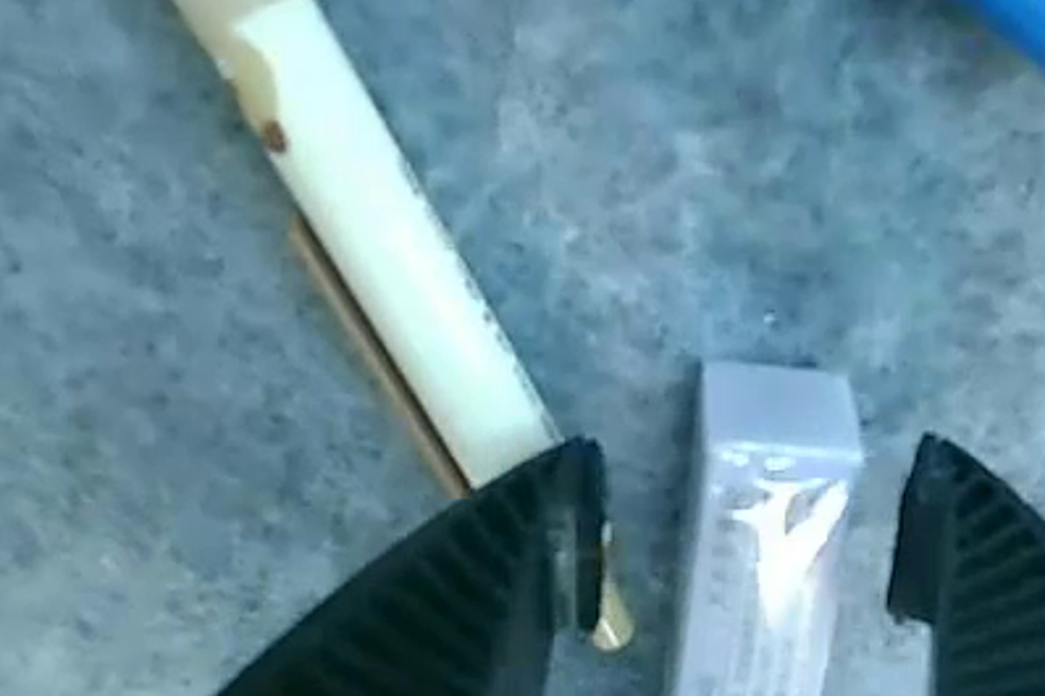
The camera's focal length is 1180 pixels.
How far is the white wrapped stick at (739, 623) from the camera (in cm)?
12.1
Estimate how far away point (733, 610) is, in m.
0.124
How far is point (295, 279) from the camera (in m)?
0.127
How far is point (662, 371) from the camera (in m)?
0.131
